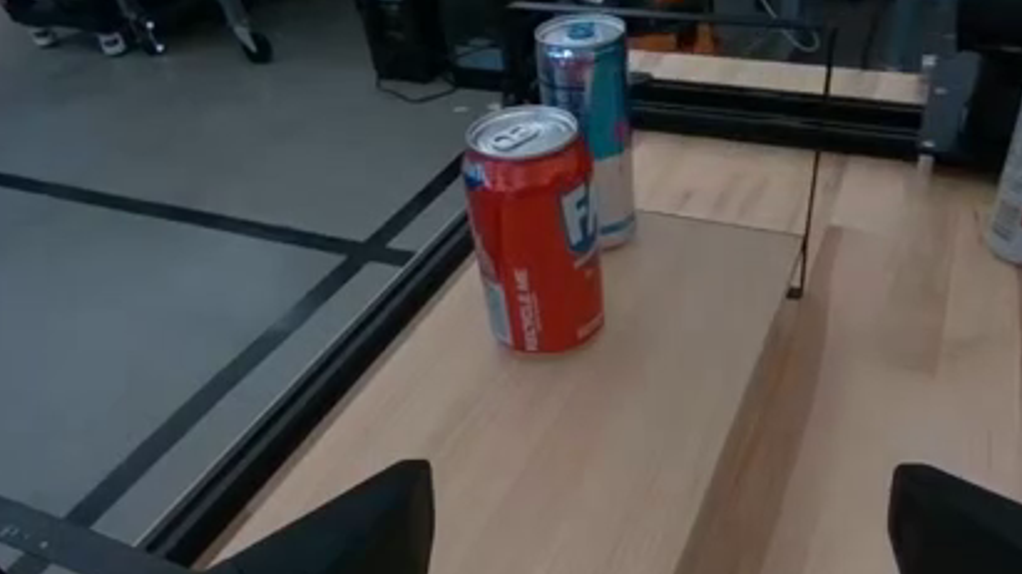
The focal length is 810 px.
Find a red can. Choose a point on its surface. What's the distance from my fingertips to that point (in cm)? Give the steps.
Where the fingertips would meet: pixel (683, 509), depth ≈ 11.0 cm
Red can: pixel (523, 165), depth ≈ 37.3 cm
Forward = object depth - fingertip depth = 37.3 - 11.0 = 26.3 cm
Right of the fingertips ≈ -5.0 cm
Down from the fingertips ≈ -11.3 cm
Straight-line distance = √(forward² + right² + down²) = √(26.3² + (-5.0)² + (-11.3)²) = 29.1 cm
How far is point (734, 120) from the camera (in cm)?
73.2
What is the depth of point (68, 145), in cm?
303.7
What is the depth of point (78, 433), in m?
1.81
